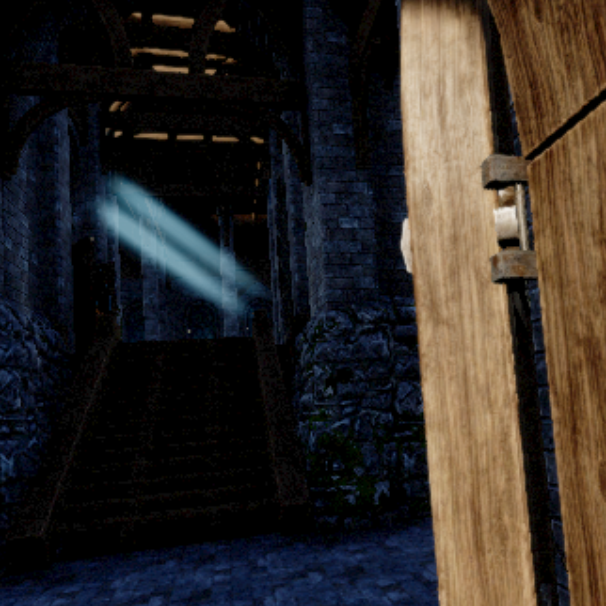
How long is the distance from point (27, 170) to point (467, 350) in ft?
39.7

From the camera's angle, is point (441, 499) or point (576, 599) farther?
point (441, 499)

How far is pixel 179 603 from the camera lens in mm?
5637

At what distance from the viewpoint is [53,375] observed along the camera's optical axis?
34.1 ft

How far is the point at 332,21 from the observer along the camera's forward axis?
9831 mm

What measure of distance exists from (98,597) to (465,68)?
6.37m

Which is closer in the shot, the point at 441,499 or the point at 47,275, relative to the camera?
the point at 441,499

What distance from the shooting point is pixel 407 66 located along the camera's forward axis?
1.40 m

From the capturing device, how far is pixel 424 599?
4.85 m

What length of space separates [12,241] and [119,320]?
8923 mm

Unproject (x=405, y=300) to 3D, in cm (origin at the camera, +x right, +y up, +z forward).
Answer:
(166, 2, 928)

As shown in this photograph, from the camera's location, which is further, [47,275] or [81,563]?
[47,275]

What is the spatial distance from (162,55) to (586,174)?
62.0 feet

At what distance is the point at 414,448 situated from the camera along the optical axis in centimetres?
838

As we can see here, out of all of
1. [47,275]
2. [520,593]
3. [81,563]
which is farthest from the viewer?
[47,275]

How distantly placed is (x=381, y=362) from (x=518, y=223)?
25.0ft

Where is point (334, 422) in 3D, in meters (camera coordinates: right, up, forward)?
(0.49, -1.69, 8.36)

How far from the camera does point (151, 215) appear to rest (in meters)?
25.5

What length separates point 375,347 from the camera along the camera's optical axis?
8710mm

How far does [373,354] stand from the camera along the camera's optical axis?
8.68 metres

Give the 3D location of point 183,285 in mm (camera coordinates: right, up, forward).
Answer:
(-5915, 787, 33319)

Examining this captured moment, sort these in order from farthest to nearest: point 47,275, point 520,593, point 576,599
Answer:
point 47,275 > point 520,593 > point 576,599

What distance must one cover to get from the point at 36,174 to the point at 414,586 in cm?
1057
